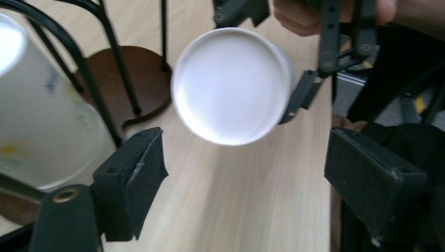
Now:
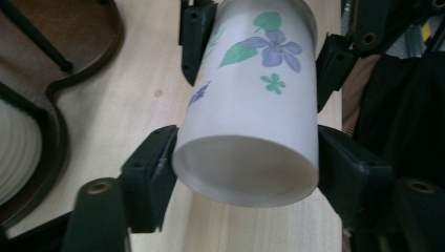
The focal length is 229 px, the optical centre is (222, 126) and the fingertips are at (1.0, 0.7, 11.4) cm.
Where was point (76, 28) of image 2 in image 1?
[146, 86]
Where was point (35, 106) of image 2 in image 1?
[117, 134]
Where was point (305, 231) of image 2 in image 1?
[300, 249]
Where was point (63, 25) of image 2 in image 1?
[137, 83]
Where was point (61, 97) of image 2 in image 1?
[128, 130]
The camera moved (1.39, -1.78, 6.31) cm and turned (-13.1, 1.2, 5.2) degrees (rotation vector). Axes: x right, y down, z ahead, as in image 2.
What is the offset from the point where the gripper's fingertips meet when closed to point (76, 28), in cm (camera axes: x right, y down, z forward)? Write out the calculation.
In image 1: (146, 86)
Lens distortion: small
Without the rotation = (146, 86) rotated by (13.1, -1.2, -5.2) degrees = (129, 36)
Disparity in x = 129 - 76 = 53 px
Pixels from centre = 129 - 222 = -93 px
Depth = (focal length * move right - pixels from centre * move ahead) / disparity = (229 * 1.39 - (-93) * 6.31) / 53 = (318.31 - (-586.83)) / 53 = 905.14 / 53 = 17.1 cm
Right of the camera ≈ -11.1 cm
Down from the camera ≈ -7.4 cm
From the fingertips = (right, down, depth) - fingertips = (-11.1, -7.4, 17.1) - (1.0, 0.7, 11.4) = (-12.1, -8.1, 5.7) cm
If I closed now, would that point be between the fingertips? no
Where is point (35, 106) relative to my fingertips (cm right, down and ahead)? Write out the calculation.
In image 1: (117, 134)
Lens distortion: small
Without the rotation = (117, 134) rotated by (13.1, -1.2, -5.2) degrees = (108, 91)
Disparity in x = 108 - 35 = 73 px
Pixels from centre = 108 - 222 = -114 px
Depth = (focal length * move right - pixels from centre * move ahead) / disparity = (229 * 1.39 - (-114) * 6.31) / 73 = (318.31 - (-719.34)) / 73 = 1037.65 / 73 = 14.2 cm
Right of the camera ≈ -11.8 cm
Down from the camera ≈ -1.2 cm
From the fingertips = (right, down, depth) - fingertips = (-11.8, -1.2, 14.2) - (1.0, 0.7, 11.4) = (-12.8, -1.9, 2.8) cm
If I closed now, would that point be between the fingertips? no
